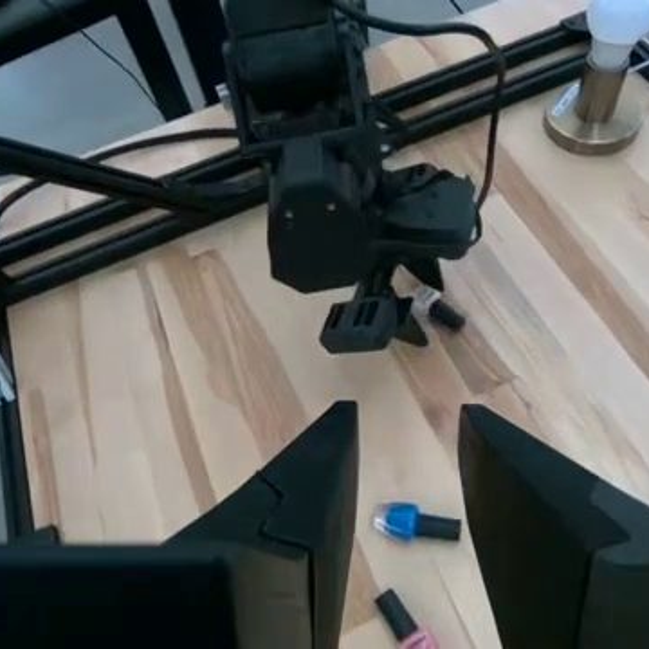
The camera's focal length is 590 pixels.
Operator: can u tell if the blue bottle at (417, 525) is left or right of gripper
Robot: right
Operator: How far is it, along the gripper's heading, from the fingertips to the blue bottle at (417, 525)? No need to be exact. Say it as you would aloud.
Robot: twenty-five centimetres
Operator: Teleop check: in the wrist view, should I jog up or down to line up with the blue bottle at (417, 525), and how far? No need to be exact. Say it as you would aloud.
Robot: down: twenty-two centimetres
